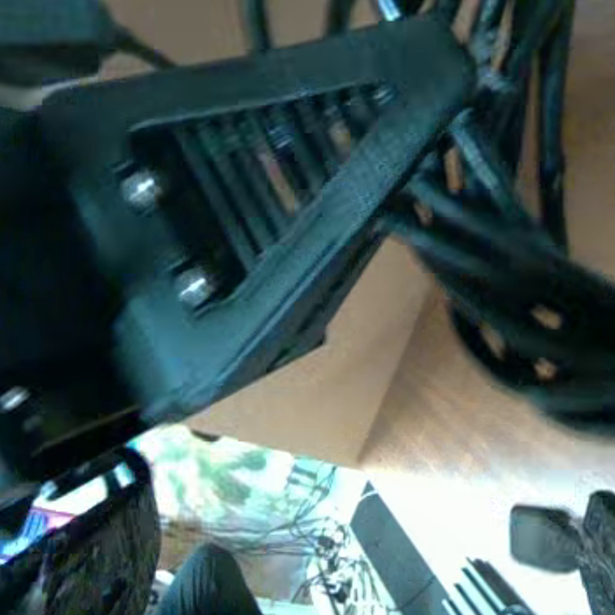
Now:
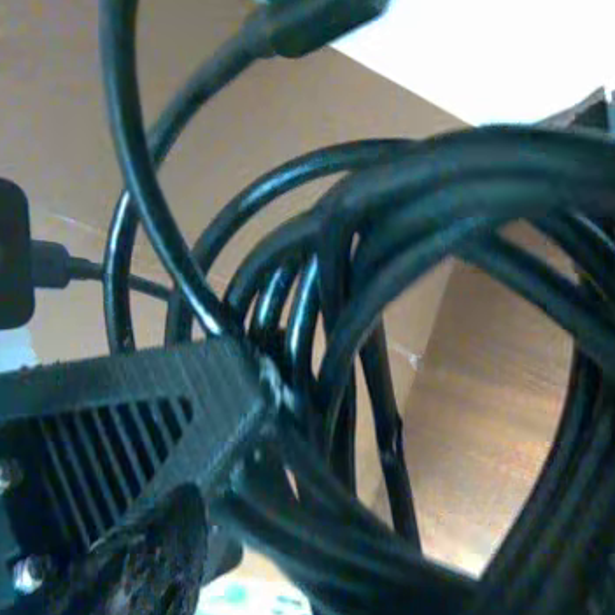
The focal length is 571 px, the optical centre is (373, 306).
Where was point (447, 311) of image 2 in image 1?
hidden
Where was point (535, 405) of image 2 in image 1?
hidden
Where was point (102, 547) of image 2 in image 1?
on the gripper
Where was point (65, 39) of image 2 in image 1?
out of view
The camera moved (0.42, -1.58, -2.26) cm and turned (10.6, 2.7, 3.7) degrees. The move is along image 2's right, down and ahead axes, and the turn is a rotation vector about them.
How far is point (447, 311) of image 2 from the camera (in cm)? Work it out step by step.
Same point in image 1: hidden, so can't triangulate
Depth by eye ≈ 93.6 cm
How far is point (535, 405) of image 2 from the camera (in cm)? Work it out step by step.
Same point in image 1: hidden, so can't triangulate
Depth by eye ≈ 67.4 cm
